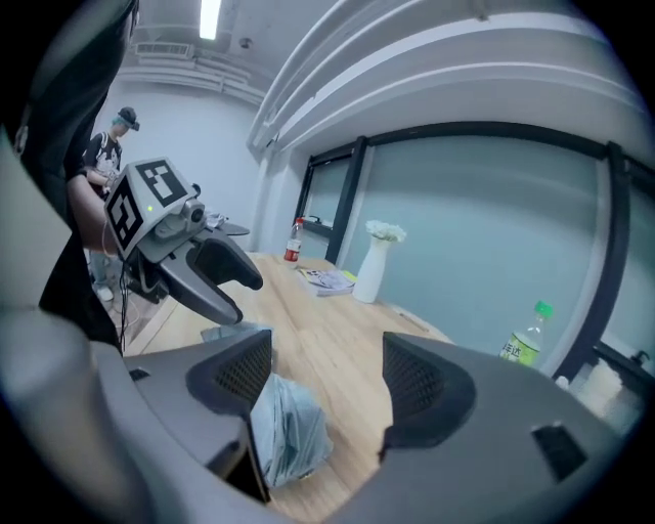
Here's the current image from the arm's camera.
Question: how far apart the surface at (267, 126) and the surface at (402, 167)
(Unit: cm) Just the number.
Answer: 172.0

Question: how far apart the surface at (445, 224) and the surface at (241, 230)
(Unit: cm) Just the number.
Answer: 147.6

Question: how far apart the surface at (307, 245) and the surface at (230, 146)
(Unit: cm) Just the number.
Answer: 204.2

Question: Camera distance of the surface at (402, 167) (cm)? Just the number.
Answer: 92.3

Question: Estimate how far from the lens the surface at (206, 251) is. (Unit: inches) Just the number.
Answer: 7.1

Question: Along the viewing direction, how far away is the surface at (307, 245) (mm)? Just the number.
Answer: 1802

